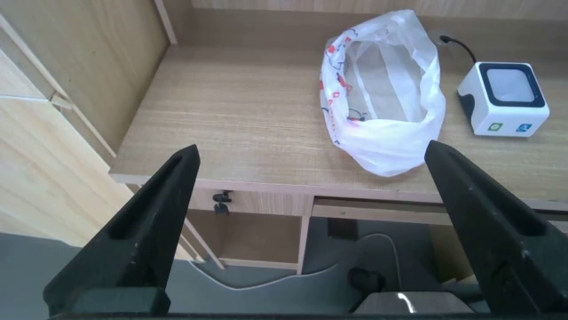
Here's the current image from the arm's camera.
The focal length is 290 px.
In this picture, how far from the camera is the spot at (x=353, y=273), in m?
Answer: Looks like 1.023 meters.
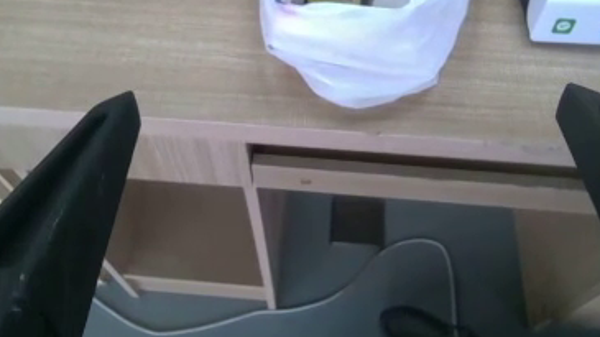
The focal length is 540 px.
In this picture, how far from the camera is the spot at (x=405, y=61), in m?
Answer: Looks like 0.427 meters.
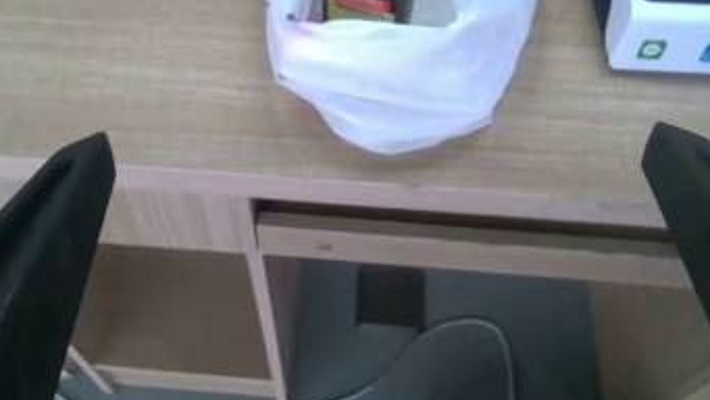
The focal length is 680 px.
In this picture, how far from the camera is the spot at (x=48, y=61), in m?
Answer: Looks like 0.495 meters.
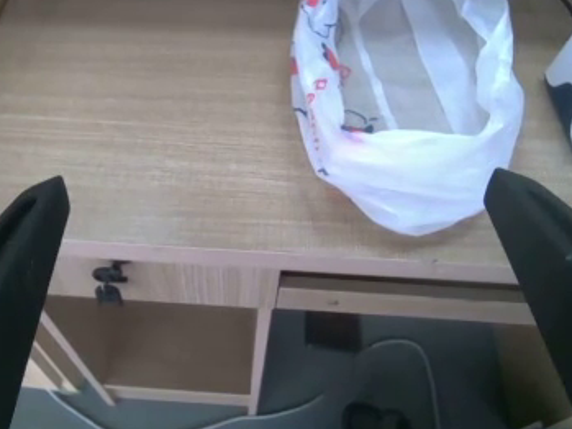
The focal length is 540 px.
In this picture, how far from the camera is the spot at (x=323, y=362), in m?
Answer: Looks like 1.104 meters.
